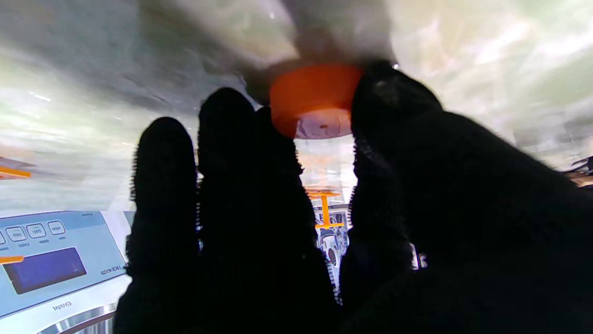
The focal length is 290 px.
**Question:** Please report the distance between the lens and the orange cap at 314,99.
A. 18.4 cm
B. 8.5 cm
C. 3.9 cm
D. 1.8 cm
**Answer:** B

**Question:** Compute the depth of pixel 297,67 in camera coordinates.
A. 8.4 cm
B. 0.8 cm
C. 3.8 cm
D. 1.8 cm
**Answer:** A

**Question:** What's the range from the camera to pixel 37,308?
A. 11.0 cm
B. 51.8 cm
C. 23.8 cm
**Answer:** B

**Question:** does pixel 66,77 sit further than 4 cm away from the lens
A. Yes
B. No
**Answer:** A

